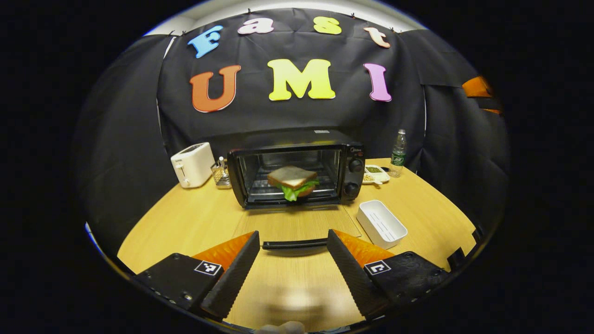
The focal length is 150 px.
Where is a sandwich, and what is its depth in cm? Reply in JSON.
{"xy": [295, 180], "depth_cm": 37.5}
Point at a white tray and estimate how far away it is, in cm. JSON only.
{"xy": [380, 176], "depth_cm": 50.8}
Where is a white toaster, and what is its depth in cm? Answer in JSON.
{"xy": [192, 160], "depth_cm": 46.7}
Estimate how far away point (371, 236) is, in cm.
26.7
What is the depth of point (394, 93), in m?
0.64
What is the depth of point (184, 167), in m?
0.45
